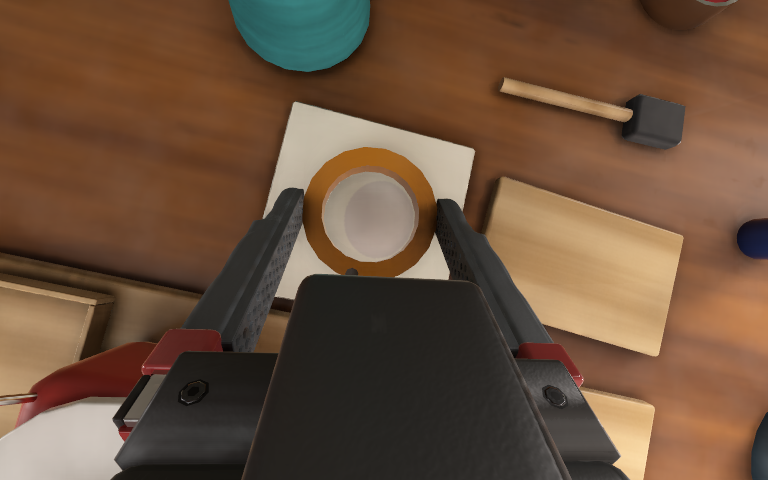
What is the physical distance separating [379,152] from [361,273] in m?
0.065

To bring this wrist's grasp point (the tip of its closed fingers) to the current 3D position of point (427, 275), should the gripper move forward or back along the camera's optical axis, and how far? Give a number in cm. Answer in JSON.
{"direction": "forward", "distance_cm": 5.3}

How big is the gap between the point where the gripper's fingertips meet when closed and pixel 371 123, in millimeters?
87

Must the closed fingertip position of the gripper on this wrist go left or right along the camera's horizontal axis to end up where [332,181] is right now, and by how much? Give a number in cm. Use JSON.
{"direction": "left", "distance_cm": 2.0}

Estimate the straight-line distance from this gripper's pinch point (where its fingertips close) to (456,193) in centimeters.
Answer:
8.6

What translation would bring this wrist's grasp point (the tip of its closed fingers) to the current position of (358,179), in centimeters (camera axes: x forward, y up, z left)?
(5.1, 2.6, 1.1)

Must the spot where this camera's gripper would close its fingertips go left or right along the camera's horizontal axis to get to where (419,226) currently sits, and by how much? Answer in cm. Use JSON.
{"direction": "right", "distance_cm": 2.6}

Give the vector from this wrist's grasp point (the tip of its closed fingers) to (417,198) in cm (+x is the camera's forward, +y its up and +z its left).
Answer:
(-0.5, 0.4, -2.5)

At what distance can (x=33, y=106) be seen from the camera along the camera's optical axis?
21.2 cm

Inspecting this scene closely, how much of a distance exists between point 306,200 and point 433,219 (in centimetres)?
6.8

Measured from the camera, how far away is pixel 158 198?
0.216 m

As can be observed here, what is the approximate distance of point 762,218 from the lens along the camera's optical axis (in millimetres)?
253

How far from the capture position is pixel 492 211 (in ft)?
0.750

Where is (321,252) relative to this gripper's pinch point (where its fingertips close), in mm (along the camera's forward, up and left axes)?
(-11, -25, 25)

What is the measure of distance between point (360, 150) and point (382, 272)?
6.6 cm

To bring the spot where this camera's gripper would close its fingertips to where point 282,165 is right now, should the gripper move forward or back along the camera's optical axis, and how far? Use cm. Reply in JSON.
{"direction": "forward", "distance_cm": 4.7}

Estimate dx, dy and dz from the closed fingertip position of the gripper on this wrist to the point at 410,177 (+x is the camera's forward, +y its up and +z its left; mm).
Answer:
(-4, 16, -22)

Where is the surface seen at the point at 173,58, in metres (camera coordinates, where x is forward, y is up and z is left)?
(0.223, 0.134, 0.155)

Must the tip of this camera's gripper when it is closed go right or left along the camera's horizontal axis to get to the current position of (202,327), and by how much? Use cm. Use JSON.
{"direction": "left", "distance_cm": 3.9}

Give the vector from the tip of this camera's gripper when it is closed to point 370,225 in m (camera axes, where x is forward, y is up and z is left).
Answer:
(0.050, -0.008, 0.002)
